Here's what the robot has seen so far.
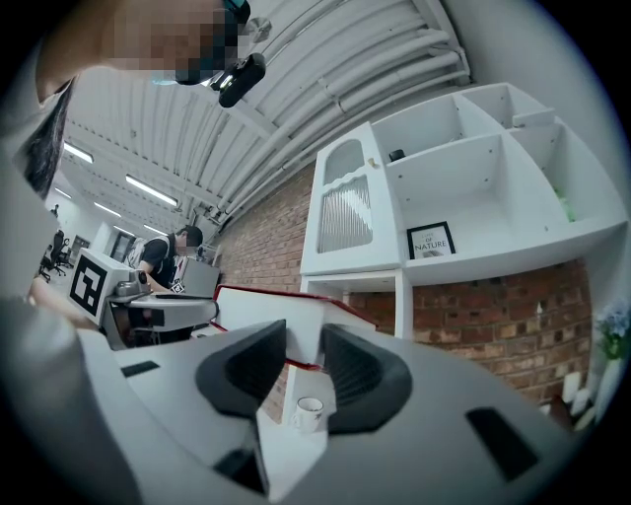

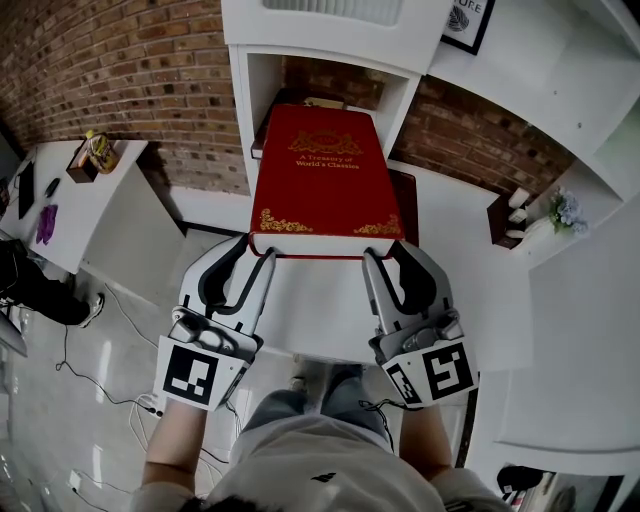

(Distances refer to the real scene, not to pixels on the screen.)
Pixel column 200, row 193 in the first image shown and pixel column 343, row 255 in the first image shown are three hundred nine centimetres apart.
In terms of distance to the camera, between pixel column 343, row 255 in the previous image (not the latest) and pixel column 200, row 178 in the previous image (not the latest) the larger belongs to pixel column 200, row 178 in the previous image (not the latest).
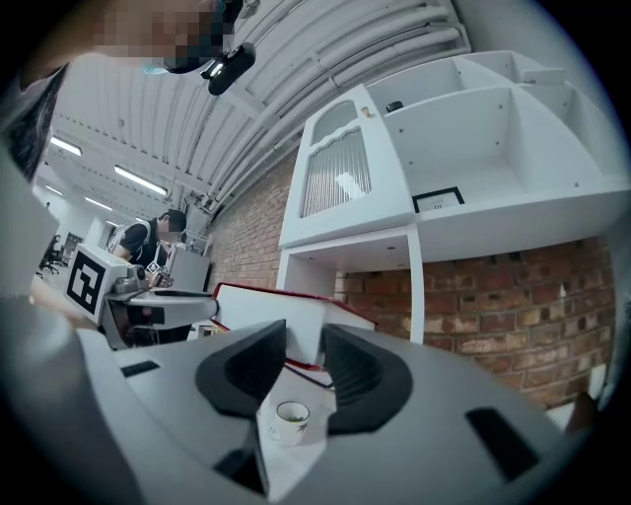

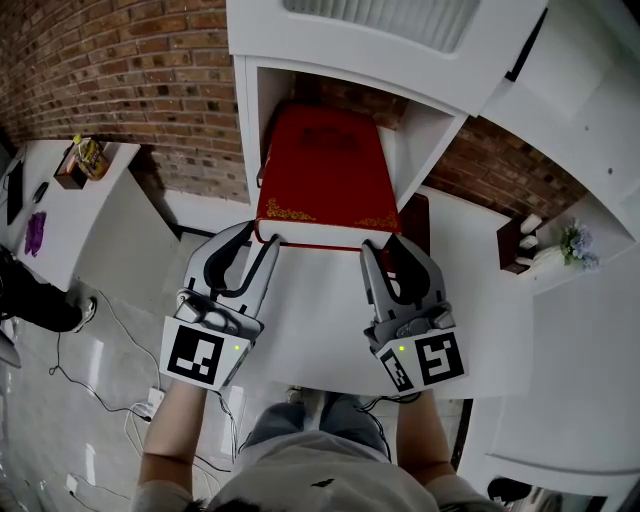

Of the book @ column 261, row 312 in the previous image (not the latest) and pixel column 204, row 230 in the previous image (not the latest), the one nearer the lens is the book @ column 261, row 312 in the previous image (not the latest).
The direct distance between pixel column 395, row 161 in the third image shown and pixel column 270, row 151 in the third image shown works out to one hundred fifty-one centimetres.
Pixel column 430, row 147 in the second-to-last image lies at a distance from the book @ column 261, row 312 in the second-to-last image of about fifty-seven centimetres.
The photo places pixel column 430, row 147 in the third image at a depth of thirty-one centimetres.
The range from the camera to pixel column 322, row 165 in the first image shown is sixty-one centimetres.
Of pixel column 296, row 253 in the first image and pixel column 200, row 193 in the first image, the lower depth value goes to pixel column 296, row 253 in the first image.
